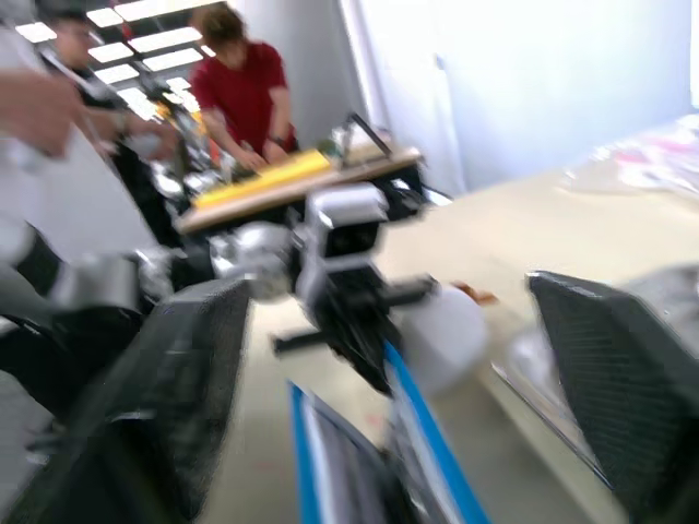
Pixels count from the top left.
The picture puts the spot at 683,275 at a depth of 321 mm.
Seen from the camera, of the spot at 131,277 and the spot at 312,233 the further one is the spot at 131,277.
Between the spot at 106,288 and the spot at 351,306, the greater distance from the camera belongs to the spot at 106,288.
